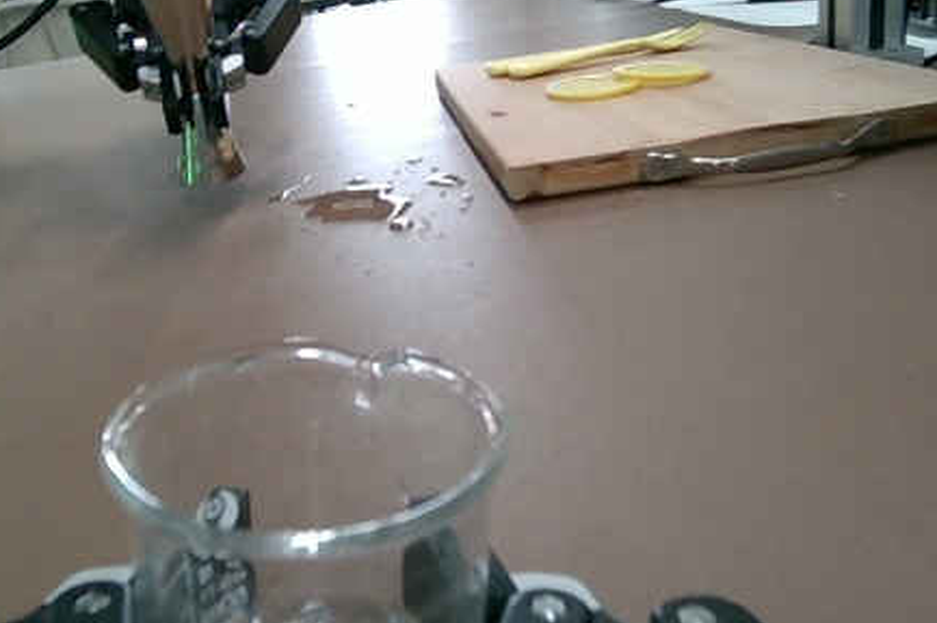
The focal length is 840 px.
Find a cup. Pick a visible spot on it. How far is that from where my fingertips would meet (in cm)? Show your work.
Where the fingertips would meet: at (337, 533), depth ≈ 16.4 cm
Cup: at (304, 483), depth ≈ 16.1 cm
Ahead = object depth − fingertip depth = 16.1 − 16.4 = -0.3 cm
Right of the fingertips ≈ -0.6 cm
Down from the fingertips ≈ -1.1 cm
Distance = √(ahead² + right² + down²) = √((-0.3)² + (-0.6)² + (-1.1)²) = 1.3 cm
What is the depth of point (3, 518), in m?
0.213
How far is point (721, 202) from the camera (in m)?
0.348
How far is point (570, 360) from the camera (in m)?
0.245
